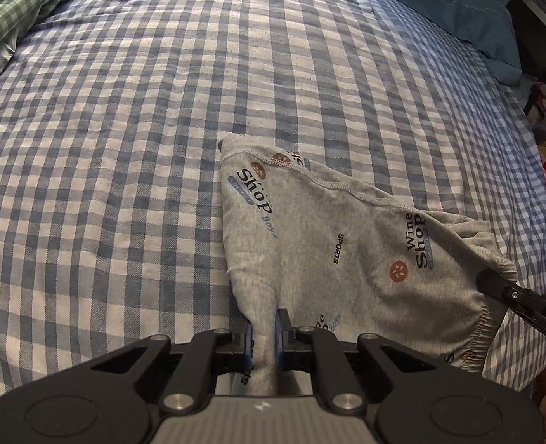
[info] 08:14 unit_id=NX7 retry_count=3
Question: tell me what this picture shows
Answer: a gray garment with printed words and reddish-brown round designs is lying on a checkered sheet while black grippers hold it.

Question: Give me the depth of the bed at 105,173. Use centimeters.
Answer: approximately 24.7 centimetres

Question: From the point at 63,188, how far is the bed at 105,173? Use centimeters.
Answer: approximately 4.9 centimetres

Question: Farther one, the point at 324,48 or the point at 94,289?
Answer: the point at 324,48

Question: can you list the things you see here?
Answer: there's a gray printed garment, a blue and white checkered sheet, black gripper parts at the bottom and right, and some other fabric in the top corners.

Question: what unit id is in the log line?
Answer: NX7

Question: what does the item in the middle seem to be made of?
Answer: it looks like soft, stretchy knit fabric.

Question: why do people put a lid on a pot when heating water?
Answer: the lid keeps heat in so the water boils faster.

